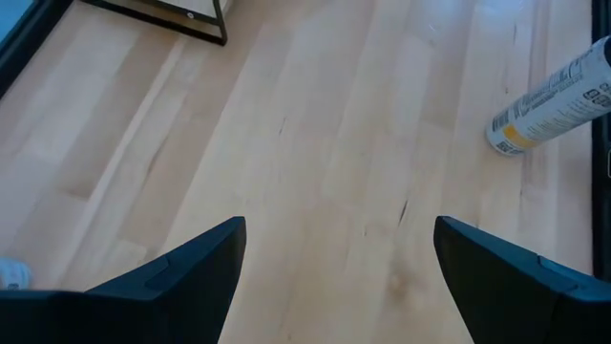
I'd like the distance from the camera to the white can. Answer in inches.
11.0 inches.
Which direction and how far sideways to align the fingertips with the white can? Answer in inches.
Right: 9.0 inches.
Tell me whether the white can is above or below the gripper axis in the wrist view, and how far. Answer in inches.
Up: 0.9 inches.
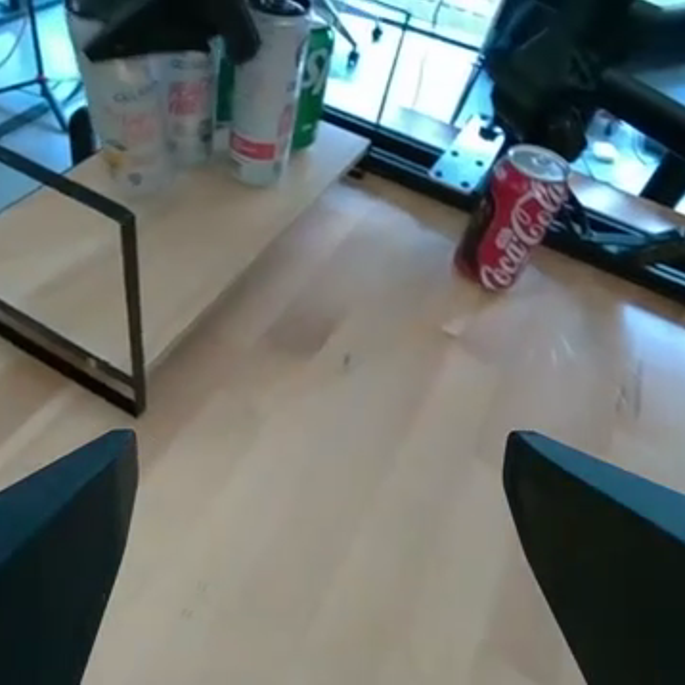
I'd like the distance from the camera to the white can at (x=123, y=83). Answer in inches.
17.7 inches.
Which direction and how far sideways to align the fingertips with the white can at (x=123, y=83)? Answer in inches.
Left: 4.4 inches.
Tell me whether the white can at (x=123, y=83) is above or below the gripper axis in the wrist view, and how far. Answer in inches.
Up: 3.3 inches.
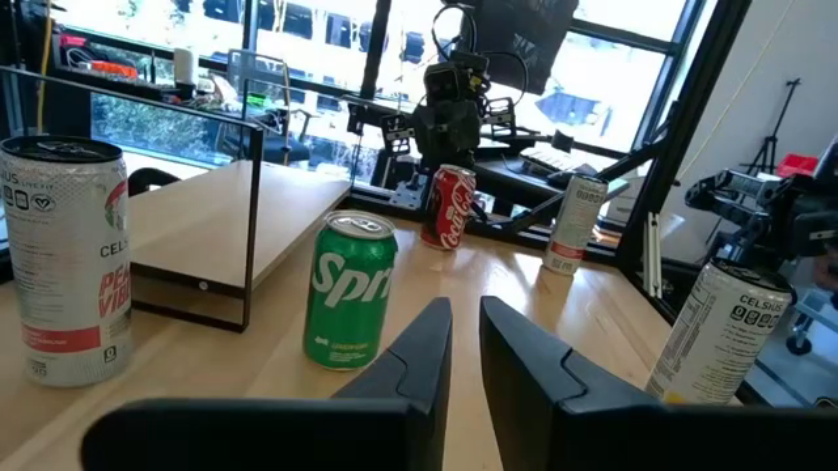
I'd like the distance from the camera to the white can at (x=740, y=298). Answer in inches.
11.8 inches.
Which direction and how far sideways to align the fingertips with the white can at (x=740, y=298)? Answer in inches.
Right: 8.5 inches.
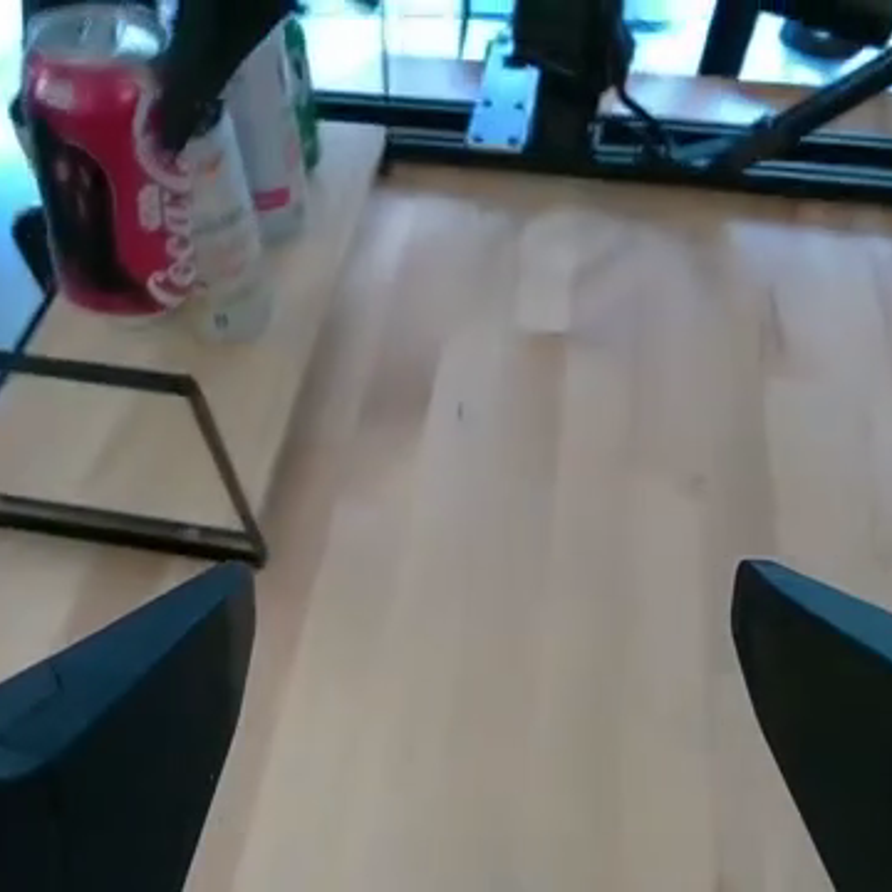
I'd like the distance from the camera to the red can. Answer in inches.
13.0 inches.
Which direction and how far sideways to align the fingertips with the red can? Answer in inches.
Left: 5.2 inches.
